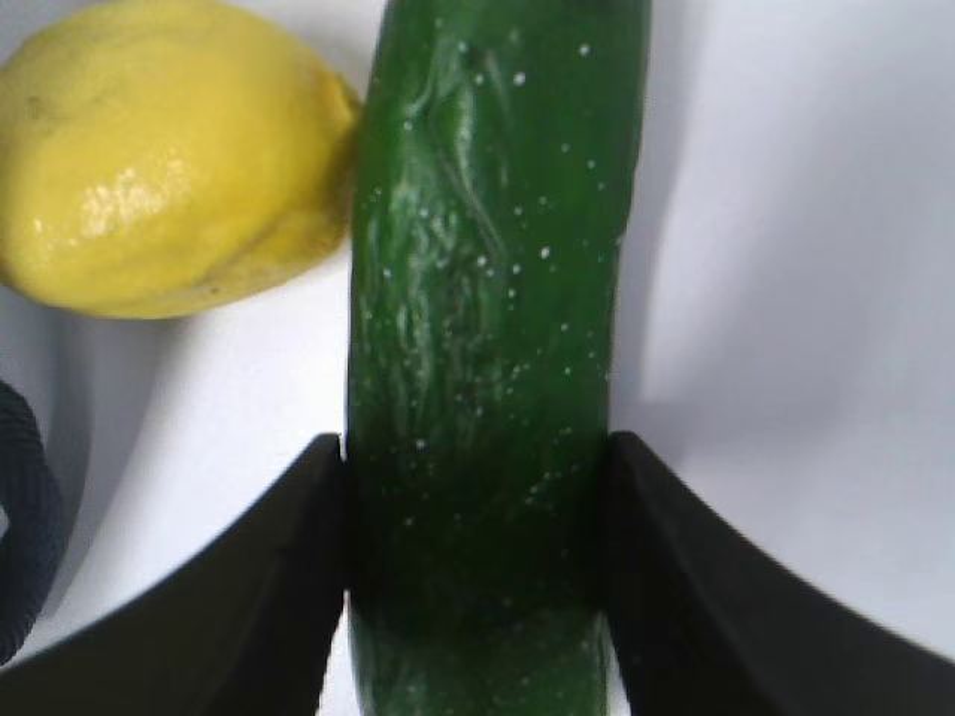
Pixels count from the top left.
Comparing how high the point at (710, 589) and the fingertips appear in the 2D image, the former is lower.
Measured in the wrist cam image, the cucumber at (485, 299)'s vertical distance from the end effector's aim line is 3.7 centimeters up.
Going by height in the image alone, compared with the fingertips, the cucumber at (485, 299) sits higher.
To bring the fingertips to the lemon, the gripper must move 4.6 centimeters to the left, 5.1 centimeters up and 1.4 centimeters forward.
